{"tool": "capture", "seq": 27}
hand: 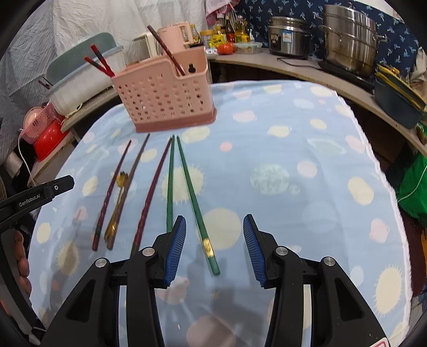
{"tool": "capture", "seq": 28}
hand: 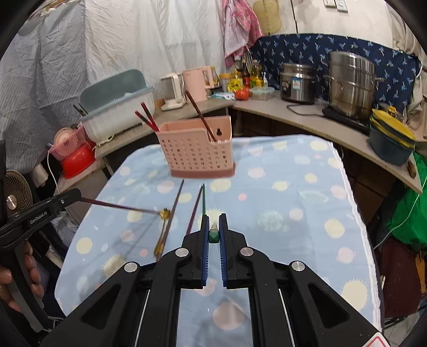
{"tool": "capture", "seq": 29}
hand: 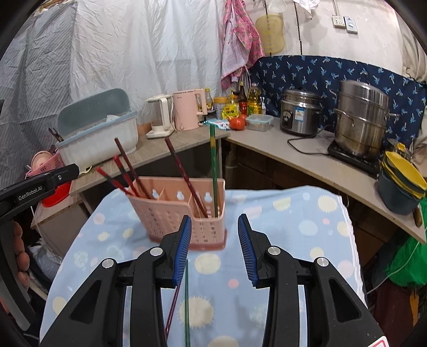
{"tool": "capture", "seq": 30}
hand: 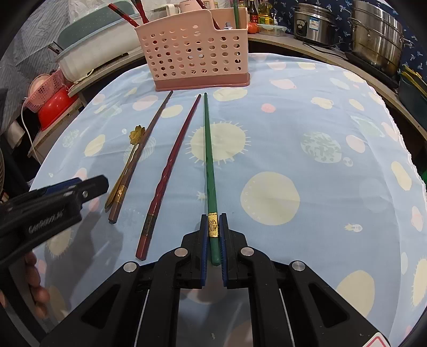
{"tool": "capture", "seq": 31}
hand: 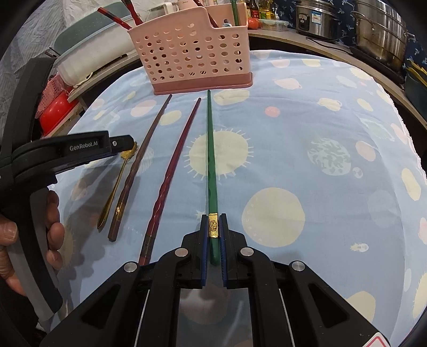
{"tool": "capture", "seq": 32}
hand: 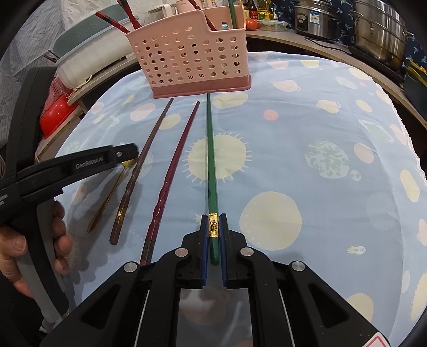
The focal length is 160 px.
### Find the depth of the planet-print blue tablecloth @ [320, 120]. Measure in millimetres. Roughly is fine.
169 millimeters

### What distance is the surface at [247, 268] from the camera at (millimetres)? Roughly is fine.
69 millimeters

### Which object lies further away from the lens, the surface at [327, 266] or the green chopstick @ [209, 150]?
the green chopstick @ [209, 150]

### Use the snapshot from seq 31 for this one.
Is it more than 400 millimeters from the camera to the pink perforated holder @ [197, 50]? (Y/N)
N

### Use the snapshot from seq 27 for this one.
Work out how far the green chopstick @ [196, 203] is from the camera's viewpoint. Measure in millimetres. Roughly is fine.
202 millimeters

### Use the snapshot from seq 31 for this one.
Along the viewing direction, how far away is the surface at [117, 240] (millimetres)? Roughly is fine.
131 millimeters

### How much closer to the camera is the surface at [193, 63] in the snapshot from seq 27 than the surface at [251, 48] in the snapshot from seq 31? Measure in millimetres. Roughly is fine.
426 millimeters

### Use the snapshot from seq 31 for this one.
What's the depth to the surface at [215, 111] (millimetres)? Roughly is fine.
205 millimeters

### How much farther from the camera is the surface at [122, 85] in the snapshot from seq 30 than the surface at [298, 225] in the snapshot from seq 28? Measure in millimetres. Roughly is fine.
52 millimeters

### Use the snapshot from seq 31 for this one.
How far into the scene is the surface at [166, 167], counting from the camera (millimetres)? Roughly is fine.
168 millimeters

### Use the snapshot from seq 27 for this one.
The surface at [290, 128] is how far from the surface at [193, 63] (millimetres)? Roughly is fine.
218 millimeters

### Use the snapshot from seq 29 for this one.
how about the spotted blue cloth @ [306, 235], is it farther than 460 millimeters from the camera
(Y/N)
N

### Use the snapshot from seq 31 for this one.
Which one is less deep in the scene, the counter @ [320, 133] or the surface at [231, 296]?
the surface at [231, 296]

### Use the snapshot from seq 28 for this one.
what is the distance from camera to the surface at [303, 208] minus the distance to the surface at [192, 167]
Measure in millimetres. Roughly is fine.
-127 millimeters

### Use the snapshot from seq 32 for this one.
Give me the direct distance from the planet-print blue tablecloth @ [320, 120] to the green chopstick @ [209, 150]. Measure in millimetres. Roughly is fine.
147 millimeters

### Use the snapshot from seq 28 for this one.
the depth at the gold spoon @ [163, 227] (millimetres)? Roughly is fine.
342 millimeters

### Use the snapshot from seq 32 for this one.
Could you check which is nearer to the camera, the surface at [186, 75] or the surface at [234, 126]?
the surface at [234, 126]

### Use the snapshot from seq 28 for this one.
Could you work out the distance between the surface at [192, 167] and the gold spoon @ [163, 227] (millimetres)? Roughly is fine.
176 millimeters

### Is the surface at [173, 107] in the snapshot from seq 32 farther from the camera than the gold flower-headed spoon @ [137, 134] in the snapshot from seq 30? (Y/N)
Y

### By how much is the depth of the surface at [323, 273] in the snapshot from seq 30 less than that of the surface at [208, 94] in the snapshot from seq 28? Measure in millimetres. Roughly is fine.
970 millimeters

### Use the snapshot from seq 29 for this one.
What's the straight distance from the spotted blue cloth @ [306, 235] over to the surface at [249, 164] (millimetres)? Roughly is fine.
675 millimeters

